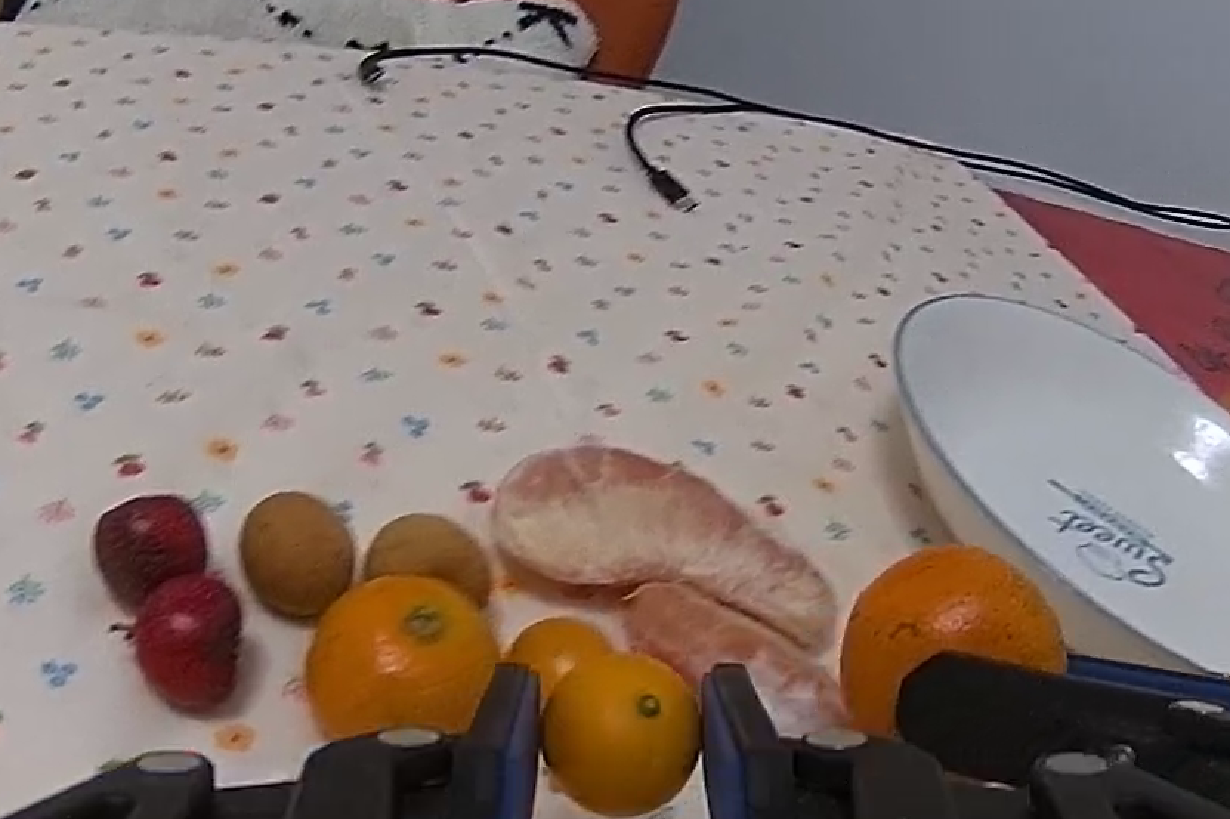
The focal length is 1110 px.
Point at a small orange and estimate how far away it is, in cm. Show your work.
Location: (936, 600)
Opposite edges: (840, 666), (1040, 592)
Size in pixels = √((1040 − 840)² + (666 − 592)²) = 213 px
True size ≈ 3.6 cm
Depth = focal length × true size / size in pixels = 1110 × 3.6 / 213 = 18.8 cm
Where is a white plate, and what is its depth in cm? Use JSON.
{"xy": [1167, 534], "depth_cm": 37.2}
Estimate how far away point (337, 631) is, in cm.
19.0
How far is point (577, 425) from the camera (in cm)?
31.4
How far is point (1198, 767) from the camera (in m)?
0.118
